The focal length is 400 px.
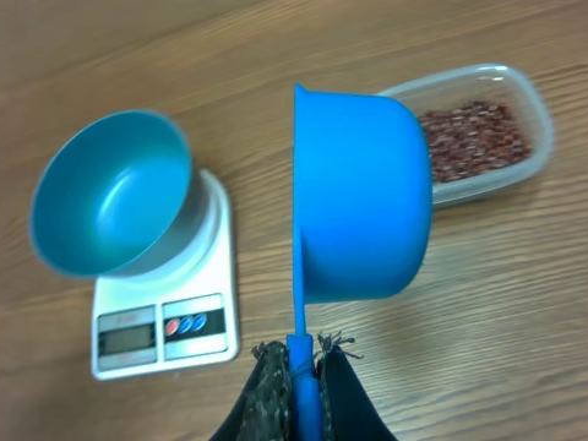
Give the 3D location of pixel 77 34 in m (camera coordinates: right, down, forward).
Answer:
(-0.314, -0.271, 0.591)

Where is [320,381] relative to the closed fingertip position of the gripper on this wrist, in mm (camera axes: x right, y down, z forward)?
(0, -3, -17)

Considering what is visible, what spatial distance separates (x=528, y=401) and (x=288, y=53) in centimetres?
46.1

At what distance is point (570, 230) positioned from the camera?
0.340 metres

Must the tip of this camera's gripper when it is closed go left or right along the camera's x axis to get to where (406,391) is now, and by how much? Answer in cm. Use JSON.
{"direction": "right", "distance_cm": 9.0}

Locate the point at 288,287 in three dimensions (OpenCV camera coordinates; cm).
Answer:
(-0.5, 6.6, 39.5)

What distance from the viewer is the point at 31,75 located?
0.640 metres

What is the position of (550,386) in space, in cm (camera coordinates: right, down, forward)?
(20.3, 13.1, 30.1)

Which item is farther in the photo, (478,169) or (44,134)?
(44,134)

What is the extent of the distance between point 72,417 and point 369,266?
42.5cm

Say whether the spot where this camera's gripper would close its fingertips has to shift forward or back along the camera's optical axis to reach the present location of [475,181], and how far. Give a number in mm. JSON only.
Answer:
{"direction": "forward", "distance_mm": 214}

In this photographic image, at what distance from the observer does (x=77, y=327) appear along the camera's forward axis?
0.445 m

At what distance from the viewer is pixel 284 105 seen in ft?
1.589

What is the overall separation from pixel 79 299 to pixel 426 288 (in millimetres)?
378

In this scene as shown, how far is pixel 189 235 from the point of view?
381 millimetres

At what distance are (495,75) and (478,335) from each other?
23.0cm

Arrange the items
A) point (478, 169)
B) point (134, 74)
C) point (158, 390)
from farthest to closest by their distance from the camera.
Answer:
1. point (134, 74)
2. point (158, 390)
3. point (478, 169)

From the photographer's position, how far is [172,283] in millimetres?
404

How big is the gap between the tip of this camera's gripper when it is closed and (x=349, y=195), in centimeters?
4.3

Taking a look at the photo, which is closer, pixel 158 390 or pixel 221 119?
pixel 158 390

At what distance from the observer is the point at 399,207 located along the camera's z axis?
0.104 meters

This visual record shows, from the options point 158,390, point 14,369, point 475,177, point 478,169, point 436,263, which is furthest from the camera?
point 14,369

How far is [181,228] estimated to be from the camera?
358 millimetres

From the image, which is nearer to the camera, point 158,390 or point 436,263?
point 436,263

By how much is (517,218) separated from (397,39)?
26.2cm

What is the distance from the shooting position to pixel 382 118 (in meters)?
0.114

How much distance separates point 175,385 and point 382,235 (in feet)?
1.155
